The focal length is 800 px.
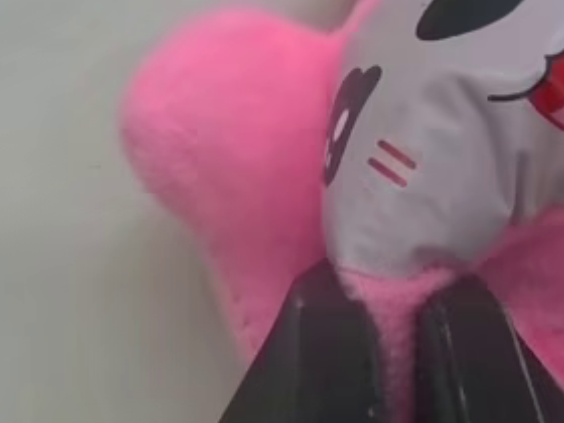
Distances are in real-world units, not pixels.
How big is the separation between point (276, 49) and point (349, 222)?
1.38 inches

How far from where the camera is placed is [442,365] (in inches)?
2.73

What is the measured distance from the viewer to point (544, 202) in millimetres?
84

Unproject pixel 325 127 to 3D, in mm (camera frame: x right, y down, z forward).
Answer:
(6, -11, 104)

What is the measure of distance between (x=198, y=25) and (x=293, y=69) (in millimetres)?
16

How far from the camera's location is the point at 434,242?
0.080m

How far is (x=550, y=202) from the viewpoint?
0.085 metres

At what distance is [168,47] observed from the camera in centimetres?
11.0

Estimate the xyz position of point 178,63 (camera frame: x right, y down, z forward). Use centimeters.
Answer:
(-1.3, -1.9, 10.6)

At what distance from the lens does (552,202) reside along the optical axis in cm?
8.5

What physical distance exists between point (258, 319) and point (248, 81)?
0.031m

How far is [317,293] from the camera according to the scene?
0.257 ft

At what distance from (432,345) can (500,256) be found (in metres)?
0.021

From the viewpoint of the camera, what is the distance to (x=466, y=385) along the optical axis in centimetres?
6.7

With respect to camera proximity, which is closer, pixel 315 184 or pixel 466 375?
pixel 466 375

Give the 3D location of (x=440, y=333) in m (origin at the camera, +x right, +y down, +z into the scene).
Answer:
(0.015, 0.011, 0.072)

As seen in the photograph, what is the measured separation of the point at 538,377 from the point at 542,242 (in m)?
0.025

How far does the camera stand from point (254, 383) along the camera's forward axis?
0.070 meters
